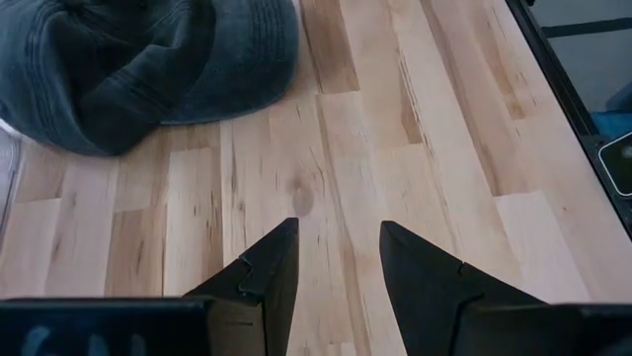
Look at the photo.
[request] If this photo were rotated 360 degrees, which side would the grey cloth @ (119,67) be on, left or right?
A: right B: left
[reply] B: left
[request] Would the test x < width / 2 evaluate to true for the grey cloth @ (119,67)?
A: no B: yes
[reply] B: yes
